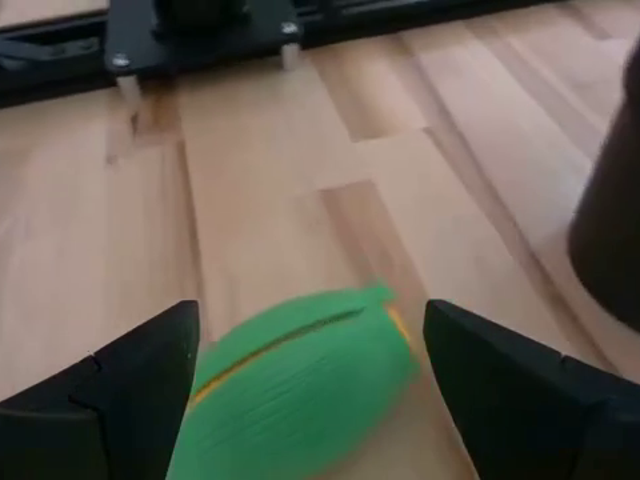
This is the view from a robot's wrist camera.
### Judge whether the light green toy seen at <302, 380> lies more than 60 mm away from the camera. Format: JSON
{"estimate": true}

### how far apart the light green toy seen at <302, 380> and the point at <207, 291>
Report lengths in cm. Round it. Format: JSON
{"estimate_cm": 7}

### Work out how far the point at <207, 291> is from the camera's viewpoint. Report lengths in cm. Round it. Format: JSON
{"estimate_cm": 19}

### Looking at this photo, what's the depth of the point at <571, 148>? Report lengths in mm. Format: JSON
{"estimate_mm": 242}

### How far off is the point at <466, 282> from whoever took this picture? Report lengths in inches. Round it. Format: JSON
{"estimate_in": 8}

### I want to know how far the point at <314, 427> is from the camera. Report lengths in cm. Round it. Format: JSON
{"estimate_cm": 13}

